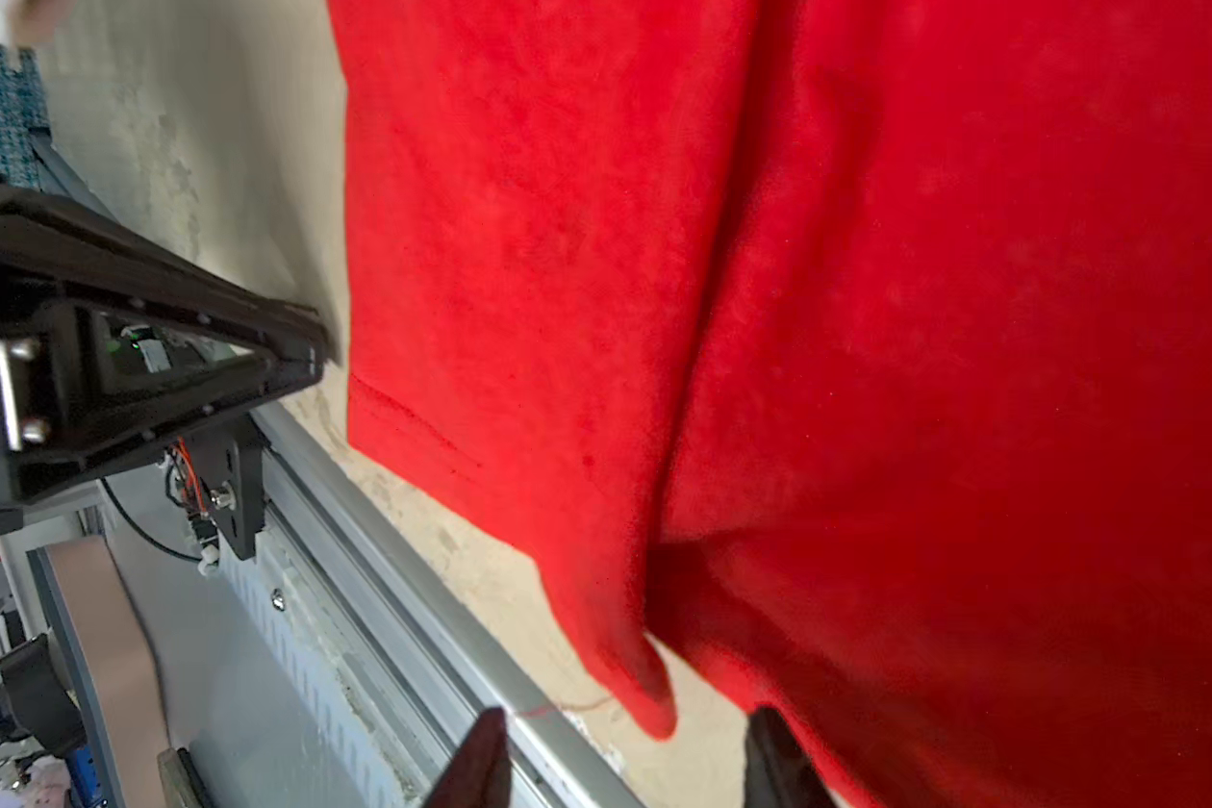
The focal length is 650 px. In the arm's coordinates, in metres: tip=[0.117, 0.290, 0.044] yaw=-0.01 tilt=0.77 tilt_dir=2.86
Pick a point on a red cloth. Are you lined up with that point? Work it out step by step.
Red cloth: at (956, 186)
Going straight down, the gripper lands at: (717, 657)
Offset right in the picture ≈ 0.028 m
Offset up in the picture ≈ 0.073 m
Picture right, in the arm's axes = (cos(yaw), sin(yaw)) = (cos(-0.01), sin(-0.01)) = (1.000, -0.010)
Picture up, in the arm's axes = (-sin(yaw), cos(yaw)) = (0.010, 1.000)
Move = offset right × picture right + offset up × picture up = 0.028 × (1.000, -0.010) + 0.073 × (0.010, 1.000) = (0.029, 0.073) m
Target = tip + move = (0.117, 0.290) + (0.029, 0.073) = (0.146, 0.363) m
Length of the move = √(0.029² + 0.073²) = 0.079 m
Lined up (within 0.02 m)? 0.079 ≥ 0.02, so no
